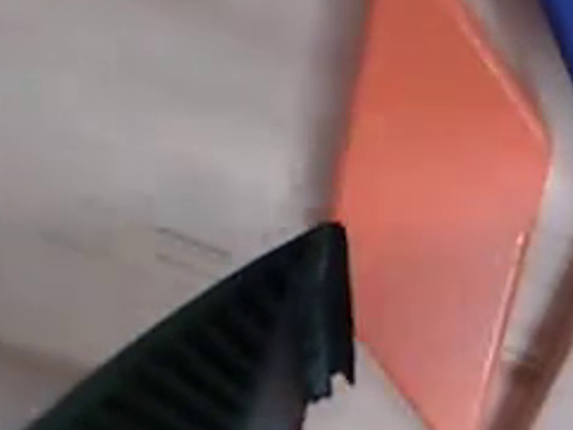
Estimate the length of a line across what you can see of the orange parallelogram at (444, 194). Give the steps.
Physical size ~ 2.5 cm
Edges: (332, 174), (541, 212)
Size in the image = sqrt((541 - 332)**2 + (212 - 174)**2) = 212 px
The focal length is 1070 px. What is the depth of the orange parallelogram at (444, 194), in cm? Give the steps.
Distance from the camera = focal length * physical size / size in the image = 1070 * 2.5 / 212 = 12.6 cm
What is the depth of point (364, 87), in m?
0.125
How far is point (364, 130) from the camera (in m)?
0.126
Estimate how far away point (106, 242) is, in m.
0.137
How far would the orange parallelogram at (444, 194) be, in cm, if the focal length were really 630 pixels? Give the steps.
Distance from the camera = focal length * physical size / size in the image = 630 * 2.5 / 212 = 7.4 cm
